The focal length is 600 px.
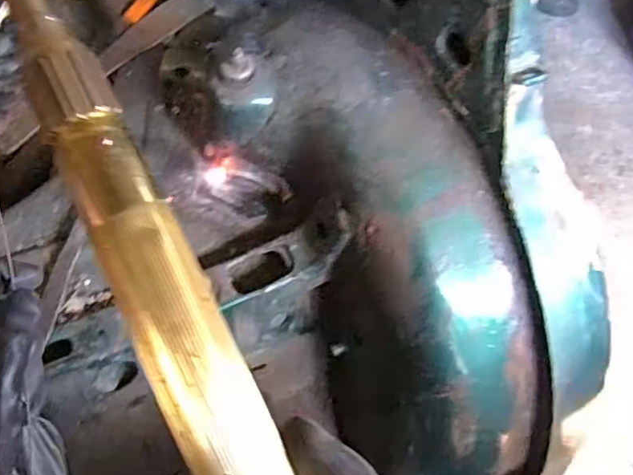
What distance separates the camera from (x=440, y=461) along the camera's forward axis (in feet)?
2.310

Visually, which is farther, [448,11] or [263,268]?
[263,268]

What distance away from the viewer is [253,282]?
0.669m

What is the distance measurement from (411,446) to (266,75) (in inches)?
17.59

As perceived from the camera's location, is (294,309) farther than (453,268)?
Yes

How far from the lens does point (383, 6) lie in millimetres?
629

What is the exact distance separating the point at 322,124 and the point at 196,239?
0.672 ft

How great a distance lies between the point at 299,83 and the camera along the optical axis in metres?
0.620

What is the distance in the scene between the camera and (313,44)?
644 mm

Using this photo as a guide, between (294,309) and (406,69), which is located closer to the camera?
(406,69)

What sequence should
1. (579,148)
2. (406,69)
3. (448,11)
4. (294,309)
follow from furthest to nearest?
(579,148) → (294,309) → (406,69) → (448,11)

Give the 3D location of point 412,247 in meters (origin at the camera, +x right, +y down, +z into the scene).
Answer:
(0.088, 0.007, 0.590)

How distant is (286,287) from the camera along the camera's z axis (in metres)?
0.647

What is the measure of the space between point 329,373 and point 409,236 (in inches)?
9.98

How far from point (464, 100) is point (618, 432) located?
3.804ft

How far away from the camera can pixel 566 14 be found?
7.612ft

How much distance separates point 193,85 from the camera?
29.73 inches

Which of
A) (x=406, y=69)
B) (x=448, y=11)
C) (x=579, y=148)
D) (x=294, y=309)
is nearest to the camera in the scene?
(x=448, y=11)

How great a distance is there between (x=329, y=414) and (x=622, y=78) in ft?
5.868

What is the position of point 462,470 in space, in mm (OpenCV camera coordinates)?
(153, 251, 707)

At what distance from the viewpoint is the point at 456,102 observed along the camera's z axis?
0.591 meters

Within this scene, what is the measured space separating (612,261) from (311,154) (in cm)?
131.6

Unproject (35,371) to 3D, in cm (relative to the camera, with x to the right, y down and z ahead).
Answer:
(-17.3, 8.2, 35.4)
